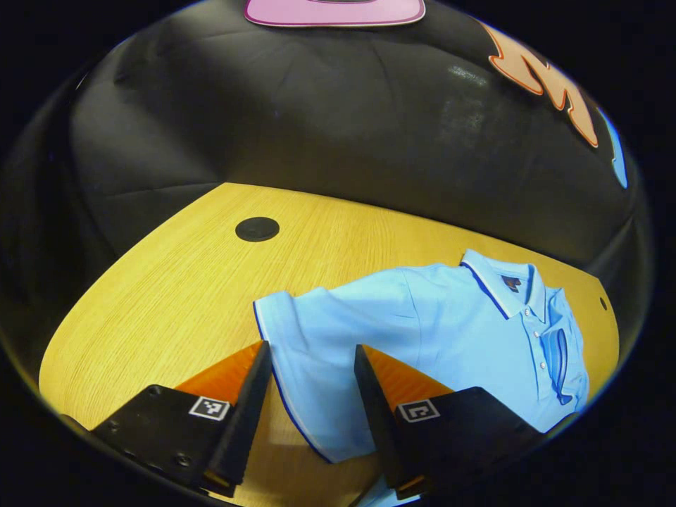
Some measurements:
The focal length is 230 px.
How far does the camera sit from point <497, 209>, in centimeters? 29.6 cm
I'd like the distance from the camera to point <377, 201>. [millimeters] 335 mm
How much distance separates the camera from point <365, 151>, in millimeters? 284 mm
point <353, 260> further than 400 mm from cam no
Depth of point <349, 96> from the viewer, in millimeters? 228 mm
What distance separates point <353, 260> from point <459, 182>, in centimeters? 21.4 cm
